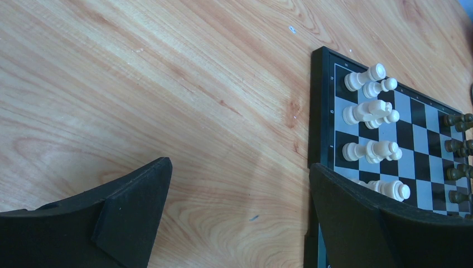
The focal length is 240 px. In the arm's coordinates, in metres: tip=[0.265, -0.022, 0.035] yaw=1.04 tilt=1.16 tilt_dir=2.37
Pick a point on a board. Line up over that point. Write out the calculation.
Board: pixel (419, 132)
Spot straight below the gripper: (221, 169)
Error right in the image ≈ 0.240 m
Error up in the image ≈ 0.057 m
Image right, in the arm's axes = (cos(yaw), sin(yaw)) = (cos(1.04), sin(1.04)) = (0.506, 0.862)
Image up, in the arm's axes = (-sin(yaw), cos(yaw)) = (-0.862, 0.506)
Move = error right × image right + error up × image up = 0.240 × (0.506, 0.862) + 0.057 × (-0.862, 0.506) = (0.072, 0.236) m
New position = tip + move = (0.265, -0.022) + (0.072, 0.236) = (0.337, 0.214) m
Distance to move = √(0.072² + 0.236²) = 0.247 m
Already lined up (within 0.02 m)? 0.247 ≥ 0.02, so no
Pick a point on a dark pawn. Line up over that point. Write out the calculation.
Dark pawn: pixel (457, 197)
Spot straight below the gripper: (221, 169)
Error right in the image ≈ 0.310 m
Error up in the image ≈ -0.017 m
Image right, in the arm's axes = (cos(yaw), sin(yaw)) = (cos(1.04), sin(1.04)) = (0.506, 0.862)
Image up, in the arm's axes = (-sin(yaw), cos(yaw)) = (-0.862, 0.506)
Move = error right × image right + error up × image up = 0.310 × (0.506, 0.862) + (-0.017) × (-0.862, 0.506) = (0.172, 0.259) m
New position = tip + move = (0.265, -0.022) + (0.172, 0.259) = (0.437, 0.237) m
Distance to move = √(0.172² + 0.259²) = 0.311 m
Already lined up (within 0.02 m)? 0.311 ≥ 0.02, so no
